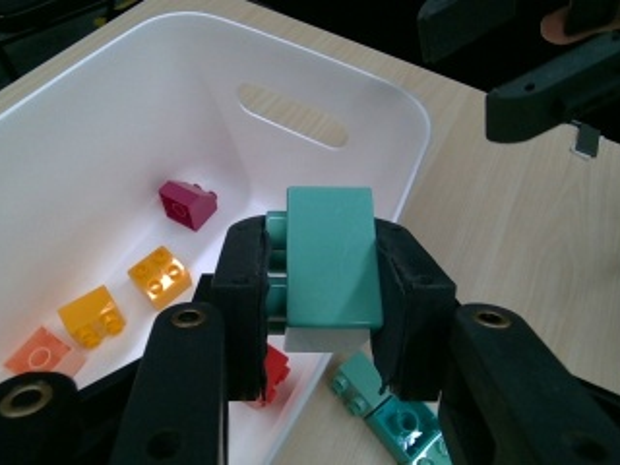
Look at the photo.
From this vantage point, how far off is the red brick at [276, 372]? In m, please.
~0.255 m
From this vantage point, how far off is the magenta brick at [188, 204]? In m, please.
~0.315 m
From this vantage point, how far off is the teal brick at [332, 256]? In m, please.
~0.083 m
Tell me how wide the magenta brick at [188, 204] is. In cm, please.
~4.2 cm
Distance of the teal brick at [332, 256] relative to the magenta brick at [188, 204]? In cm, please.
~24.6 cm
